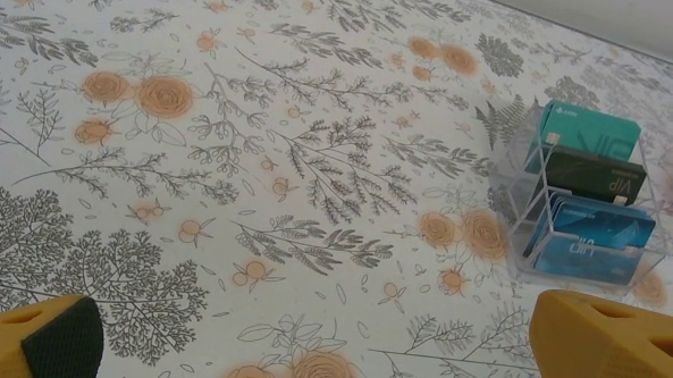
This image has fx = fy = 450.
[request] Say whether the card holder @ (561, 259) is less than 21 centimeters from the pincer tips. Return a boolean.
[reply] False
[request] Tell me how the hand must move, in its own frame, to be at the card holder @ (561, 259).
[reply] 18.2 centimeters to the right, 13.9 centimeters down and 18.9 centimeters forward
